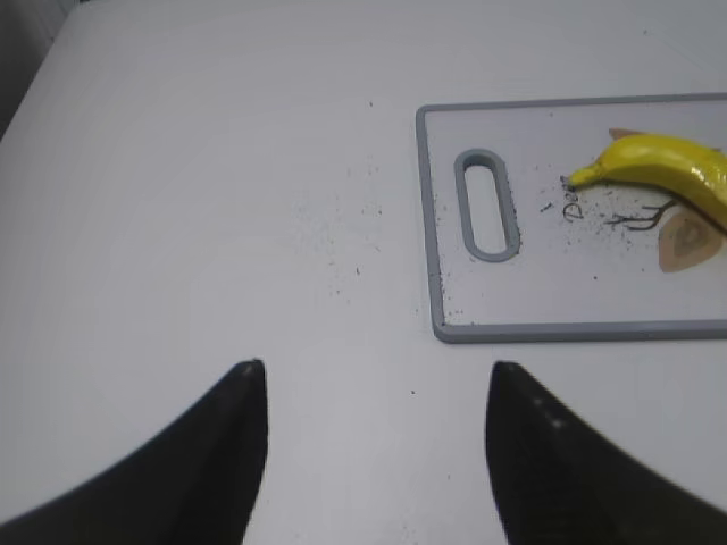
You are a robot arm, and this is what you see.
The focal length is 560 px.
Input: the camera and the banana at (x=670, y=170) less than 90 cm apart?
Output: yep
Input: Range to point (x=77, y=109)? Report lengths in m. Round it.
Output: 0.52 m
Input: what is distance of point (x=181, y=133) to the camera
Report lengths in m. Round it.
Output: 0.50 m
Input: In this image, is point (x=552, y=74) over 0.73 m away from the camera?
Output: nope
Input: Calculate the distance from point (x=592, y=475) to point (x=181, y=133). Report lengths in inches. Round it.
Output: 19 in
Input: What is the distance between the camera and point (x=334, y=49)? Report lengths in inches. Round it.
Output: 22 in
